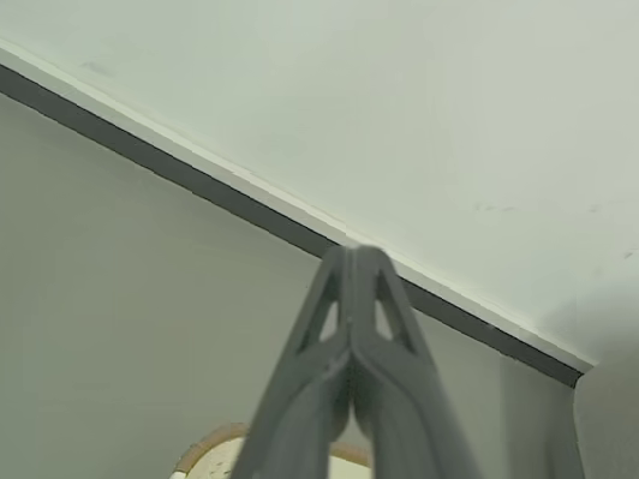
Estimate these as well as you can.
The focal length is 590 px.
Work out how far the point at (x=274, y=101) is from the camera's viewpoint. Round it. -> 26 inches.
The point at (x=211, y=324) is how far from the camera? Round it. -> 26 inches.
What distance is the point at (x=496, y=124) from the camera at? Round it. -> 25 inches.
